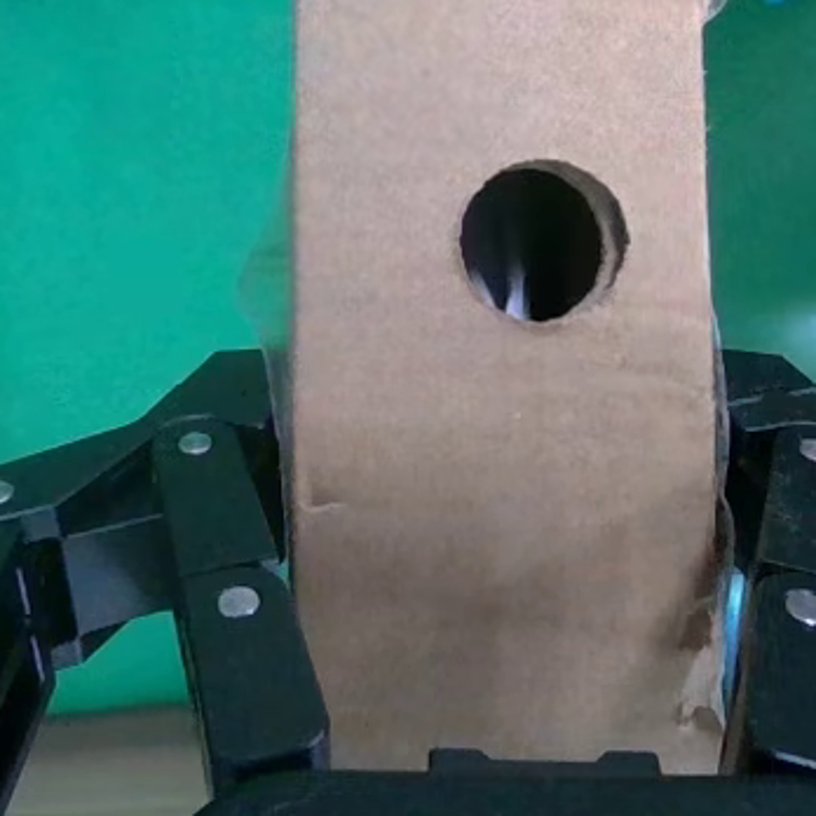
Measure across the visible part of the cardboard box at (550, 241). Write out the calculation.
Actual span ≈ 4.8 cm
Opposite edges: (290, 243), (705, 241)
Span in the image = √((705 - 290)² + (243 - 241)²) = 415 px
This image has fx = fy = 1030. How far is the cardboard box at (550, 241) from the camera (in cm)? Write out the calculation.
Distance = focal length × actual span / span in the image = 1030 × 4.8 / 415 = 11.9 cm
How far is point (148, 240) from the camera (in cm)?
55.8
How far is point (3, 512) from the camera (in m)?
0.105
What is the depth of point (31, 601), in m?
0.103
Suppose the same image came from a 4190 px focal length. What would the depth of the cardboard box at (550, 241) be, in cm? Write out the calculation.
Distance = focal length × actual span / span in the image = 4190 × 4.8 / 415 = 48.5 cm
